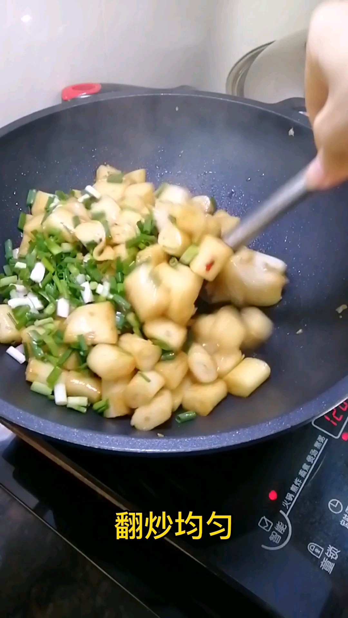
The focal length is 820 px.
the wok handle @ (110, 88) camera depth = 85.3cm
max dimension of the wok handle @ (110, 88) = 13.9cm
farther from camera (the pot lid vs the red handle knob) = the pot lid
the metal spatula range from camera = 68.7cm
